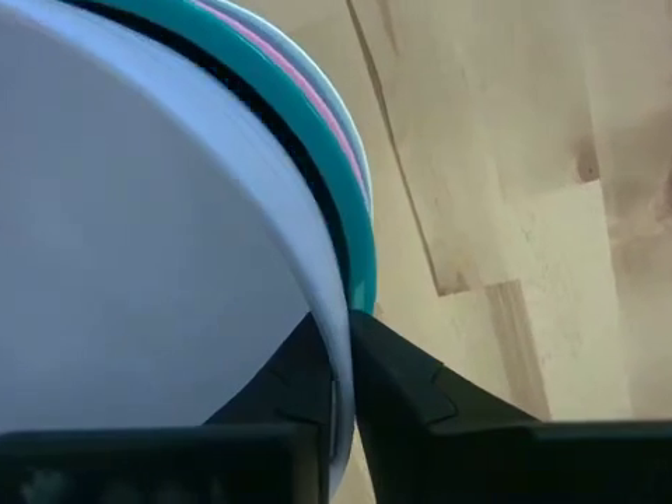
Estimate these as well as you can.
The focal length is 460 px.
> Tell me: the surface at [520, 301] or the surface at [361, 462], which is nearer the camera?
the surface at [520, 301]
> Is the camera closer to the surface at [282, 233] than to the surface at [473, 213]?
yep
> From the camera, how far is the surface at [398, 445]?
approximately 7.2 cm
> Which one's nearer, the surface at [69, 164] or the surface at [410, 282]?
the surface at [69, 164]
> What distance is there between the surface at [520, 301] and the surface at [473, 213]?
approximately 5.9 cm
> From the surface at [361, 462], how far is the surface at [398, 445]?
approximately 28.2 cm
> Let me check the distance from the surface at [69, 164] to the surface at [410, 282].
approximately 19.2 cm
